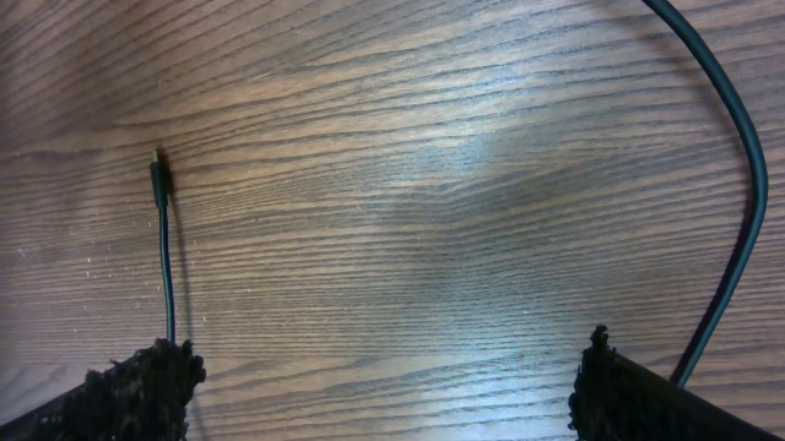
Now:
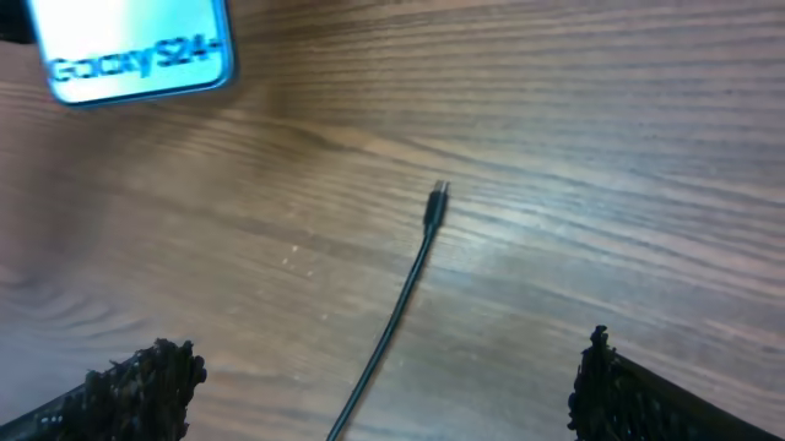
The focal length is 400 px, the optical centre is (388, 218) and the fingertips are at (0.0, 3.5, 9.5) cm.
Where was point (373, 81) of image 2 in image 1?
[63, 78]
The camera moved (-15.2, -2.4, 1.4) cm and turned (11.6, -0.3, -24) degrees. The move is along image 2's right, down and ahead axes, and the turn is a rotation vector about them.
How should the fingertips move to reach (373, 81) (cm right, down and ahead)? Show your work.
Match in image 1: (63, 78)
Lens distortion: small
Without the rotation = (63, 78) rotated by (-11.6, 0.3, 24) degrees = (153, 54)
Shift in x = 153 - 373 = -220 px
Pixels from centre = 153 - 388 = -235 px
Depth = (focal length × move right - pixels from centre × move ahead) / shift = (400 × (-15.2) - (-235) × 1.4) / (-220) = (-6080 - (-329)) / (-220) = -5751 / (-220) = 26.1 cm
Right of the camera = (x - centre x) × depth / focal length = (373 - 388) × 26.1 / 400 = -1.0 cm
Down from the camera = (y - centre y) × depth / focal length = (81 - 218) × 26.1 / 400 = -8.9 cm
Offset = (right, down, depth) - fingertips = (-1.0, -8.9, 26.1) - (0.0, 3.5, 9.5) = (-1.0, -12.4, 16.6) cm
Between the fingers? no
